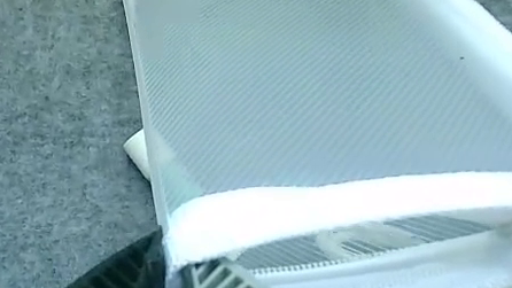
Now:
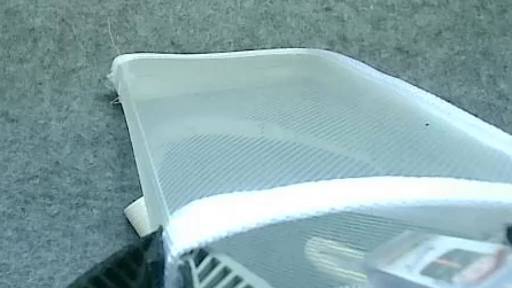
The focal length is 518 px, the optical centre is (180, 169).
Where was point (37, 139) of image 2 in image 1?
[22, 72]
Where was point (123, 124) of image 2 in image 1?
[117, 49]
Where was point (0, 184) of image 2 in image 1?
out of view
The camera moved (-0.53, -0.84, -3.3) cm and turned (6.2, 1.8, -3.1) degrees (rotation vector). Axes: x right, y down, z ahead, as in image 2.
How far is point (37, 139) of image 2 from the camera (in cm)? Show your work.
In image 1: (22, 72)
Lens distortion: small
Without the rotation = (22, 72) rotated by (-6.2, -1.8, 3.1) degrees = (11, 120)
Disparity in x = 11 − 37 = -26 px
Pixels from centre = 11 − 180 = -169 px
Depth = (focal length × move right − pixels from centre × move ahead) ÷ disparity = (518 × (-0.53) − (-169) × (-3.3)) ÷ (-26) = (-274.54 − 557.7) ÷ (-26) = -832.24 ÷ (-26) = 32.0 cm
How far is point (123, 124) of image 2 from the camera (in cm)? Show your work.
In image 1: (117, 49)
Lens distortion: small
Without the rotation = (117, 49) rotated by (-6.2, -1.8, 3.1) degrees = (107, 103)
Disparity in y = 103 − 124 = -21 px
Pixels from centre = 103 − 169 = -66 px
Depth = (focal length × move down − pixels from centre × move ahead) ÷ disparity = (518 × (-0.84) − (-66) × (-3.3)) ÷ (-21) = (-435.12 − 217.8) ÷ (-21) = -652.92 ÷ (-21) = 31.1 cm
